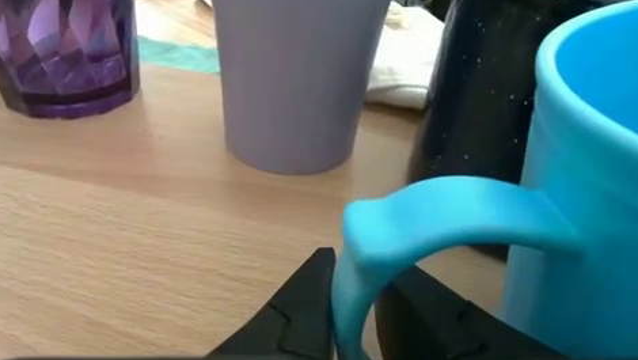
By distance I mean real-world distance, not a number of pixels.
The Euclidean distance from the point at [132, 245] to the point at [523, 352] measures twelve centimetres.
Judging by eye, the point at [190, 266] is fourteen centimetres from the camera.
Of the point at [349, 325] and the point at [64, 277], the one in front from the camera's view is the point at [349, 325].
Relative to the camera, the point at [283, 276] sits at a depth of fourteen centimetres.
